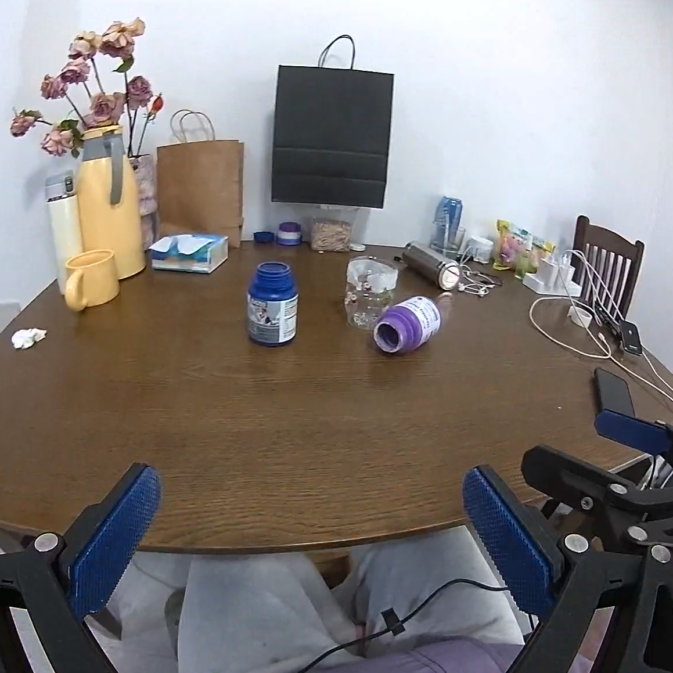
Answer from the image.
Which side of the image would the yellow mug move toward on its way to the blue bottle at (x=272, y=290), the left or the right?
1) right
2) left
1
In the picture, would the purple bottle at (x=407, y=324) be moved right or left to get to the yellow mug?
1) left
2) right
1
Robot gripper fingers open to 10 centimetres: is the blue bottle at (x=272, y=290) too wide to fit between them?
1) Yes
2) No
2
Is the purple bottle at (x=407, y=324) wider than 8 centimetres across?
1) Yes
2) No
2
